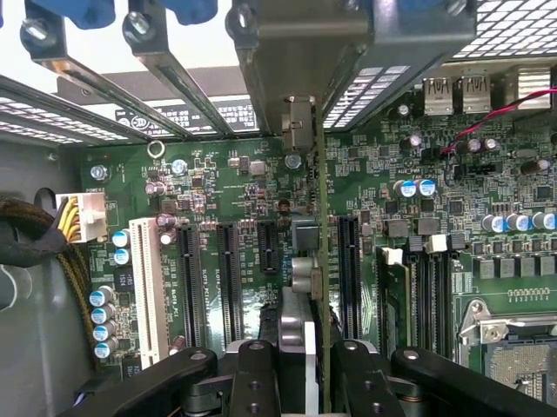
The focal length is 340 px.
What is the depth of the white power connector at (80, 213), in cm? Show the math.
Actual size ≈ 2.2 cm
Endpoints: (79, 193), (83, 241)
Size in the image = √((83 − 79)² + (241 − 193)²) = 48 px
Depth = focal length × actual size / size in the image = 340 × 2.2 / 48 = 15.6 cm
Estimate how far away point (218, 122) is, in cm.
14.2
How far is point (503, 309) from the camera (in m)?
0.180
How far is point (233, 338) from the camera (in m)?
0.179
